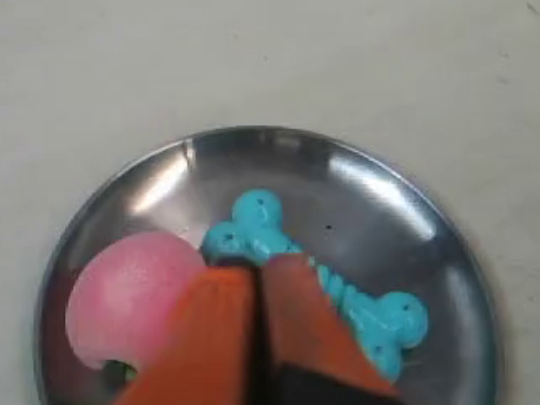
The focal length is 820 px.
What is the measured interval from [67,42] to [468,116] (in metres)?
0.30

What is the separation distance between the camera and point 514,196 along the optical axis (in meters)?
0.56

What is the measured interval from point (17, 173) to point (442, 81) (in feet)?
1.02

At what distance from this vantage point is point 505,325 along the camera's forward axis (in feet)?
1.68

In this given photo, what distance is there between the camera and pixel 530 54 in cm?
63.4

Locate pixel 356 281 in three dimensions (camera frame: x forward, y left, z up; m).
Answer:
(0.508, -0.052, -0.047)

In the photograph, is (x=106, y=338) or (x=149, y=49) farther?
(x=149, y=49)

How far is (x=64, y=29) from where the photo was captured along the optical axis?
600 mm

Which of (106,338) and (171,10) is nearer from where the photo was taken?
(106,338)

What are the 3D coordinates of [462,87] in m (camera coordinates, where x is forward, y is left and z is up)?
(0.610, -0.143, 0.085)

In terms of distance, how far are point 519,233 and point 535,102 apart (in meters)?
0.12

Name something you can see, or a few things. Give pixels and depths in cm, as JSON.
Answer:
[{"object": "bone", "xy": [383, 315], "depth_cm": 47.7}, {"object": "plate", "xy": [423, 231], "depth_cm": 52.3}]

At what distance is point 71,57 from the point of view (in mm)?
587

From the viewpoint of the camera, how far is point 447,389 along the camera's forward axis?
478 millimetres

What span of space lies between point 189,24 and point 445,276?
10.53 inches

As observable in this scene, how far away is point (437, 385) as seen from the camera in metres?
0.48

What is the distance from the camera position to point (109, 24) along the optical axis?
60.8 centimetres
